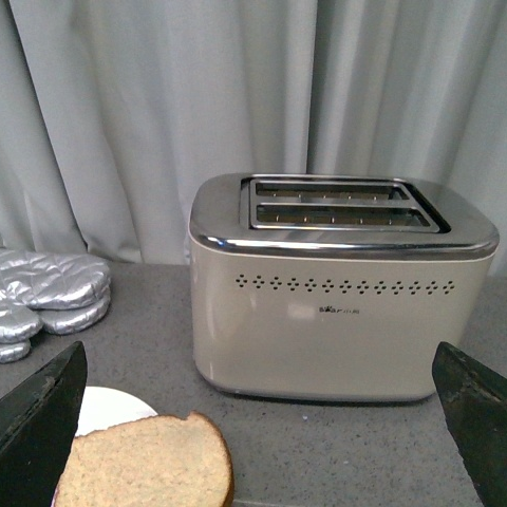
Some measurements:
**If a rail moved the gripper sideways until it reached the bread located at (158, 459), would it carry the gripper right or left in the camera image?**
Left.

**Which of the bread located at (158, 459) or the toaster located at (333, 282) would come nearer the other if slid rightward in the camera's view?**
The bread.

